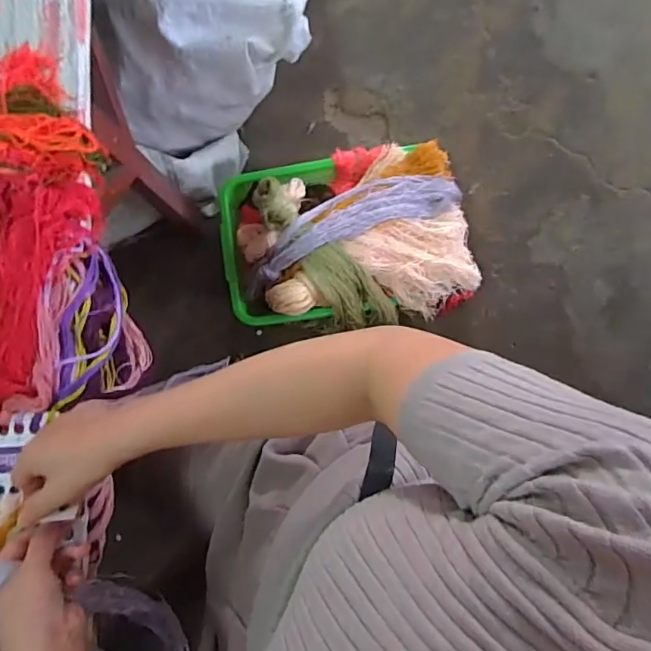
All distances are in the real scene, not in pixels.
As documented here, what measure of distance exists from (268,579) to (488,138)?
1039 mm

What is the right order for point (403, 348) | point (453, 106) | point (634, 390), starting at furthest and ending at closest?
point (453, 106) → point (634, 390) → point (403, 348)

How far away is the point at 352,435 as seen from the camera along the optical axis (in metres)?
0.533

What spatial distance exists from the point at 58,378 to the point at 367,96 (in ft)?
3.132

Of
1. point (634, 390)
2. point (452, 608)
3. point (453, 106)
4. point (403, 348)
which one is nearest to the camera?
point (452, 608)

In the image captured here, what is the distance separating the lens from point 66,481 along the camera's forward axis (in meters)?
0.430

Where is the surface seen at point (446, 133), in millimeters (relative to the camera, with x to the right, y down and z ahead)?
(275, -434, 1190)

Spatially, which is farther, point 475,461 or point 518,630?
point 475,461

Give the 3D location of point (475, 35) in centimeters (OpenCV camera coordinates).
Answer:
(34.4, -66.8, 121.0)

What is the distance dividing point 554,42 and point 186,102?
84.4cm

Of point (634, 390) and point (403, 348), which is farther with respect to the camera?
point (634, 390)

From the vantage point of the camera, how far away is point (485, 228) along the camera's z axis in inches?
45.59

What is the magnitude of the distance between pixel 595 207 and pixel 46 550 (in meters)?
1.143

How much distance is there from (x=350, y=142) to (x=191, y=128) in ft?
1.197

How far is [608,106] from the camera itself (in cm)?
116.7

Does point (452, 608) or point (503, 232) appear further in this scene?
point (503, 232)

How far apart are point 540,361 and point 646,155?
511 mm

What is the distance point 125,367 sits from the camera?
58.2 cm

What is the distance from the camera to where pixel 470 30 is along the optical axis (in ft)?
3.974

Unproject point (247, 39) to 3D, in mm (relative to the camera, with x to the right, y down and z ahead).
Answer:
(-138, -510, 938)

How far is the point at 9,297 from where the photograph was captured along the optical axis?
503mm

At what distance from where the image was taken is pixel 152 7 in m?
0.879

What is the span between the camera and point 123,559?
1120 mm
